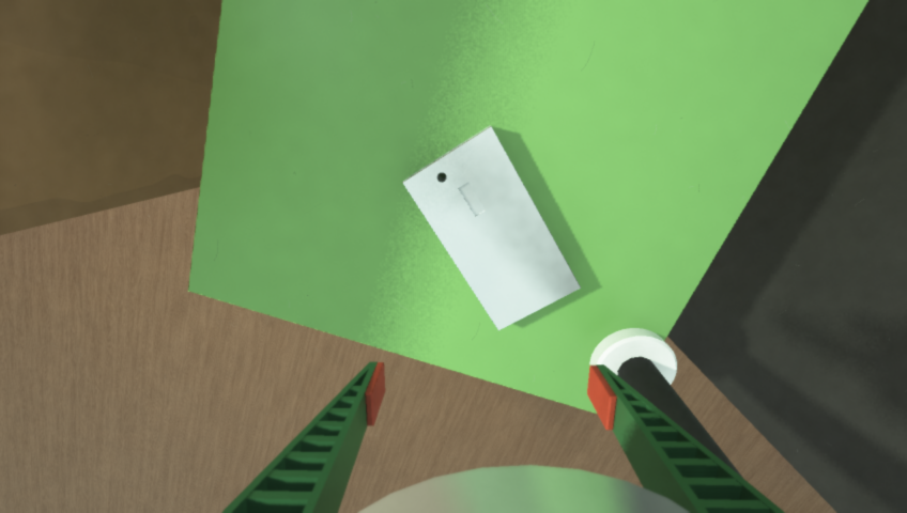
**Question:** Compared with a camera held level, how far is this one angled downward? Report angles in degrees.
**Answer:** about 71°

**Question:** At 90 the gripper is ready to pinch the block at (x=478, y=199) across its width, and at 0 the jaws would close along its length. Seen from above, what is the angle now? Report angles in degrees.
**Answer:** about 58°

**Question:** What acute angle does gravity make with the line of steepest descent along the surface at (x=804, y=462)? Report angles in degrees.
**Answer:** about 0°

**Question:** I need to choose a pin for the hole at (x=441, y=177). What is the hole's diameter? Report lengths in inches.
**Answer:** about 0.4 inches

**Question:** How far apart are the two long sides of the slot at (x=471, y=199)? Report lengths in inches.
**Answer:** about 0.4 inches

